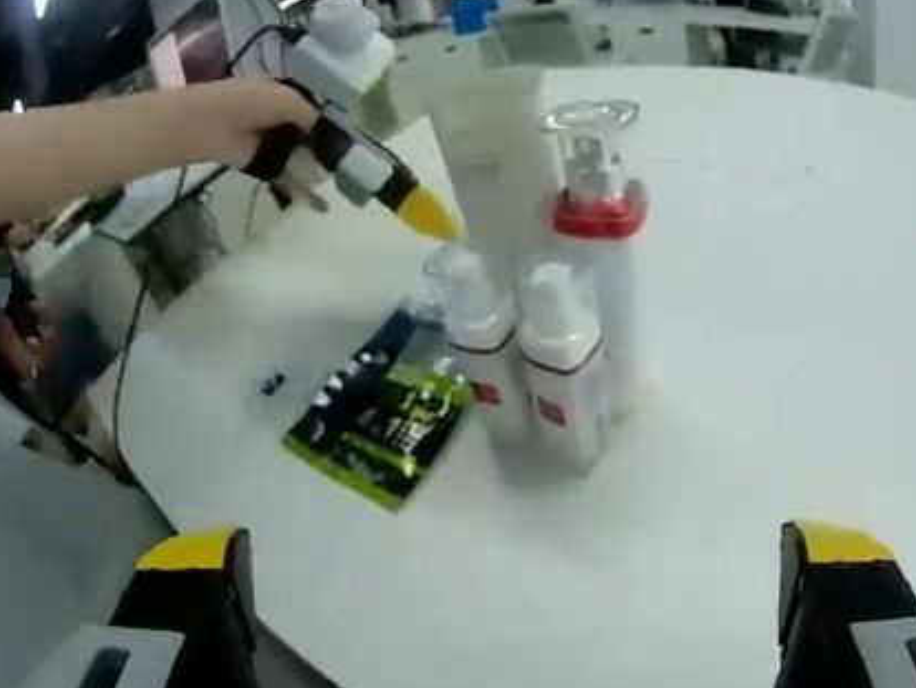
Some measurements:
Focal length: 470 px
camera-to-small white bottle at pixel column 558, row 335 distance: 18 centimetres.
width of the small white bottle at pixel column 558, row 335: 3 centimetres.
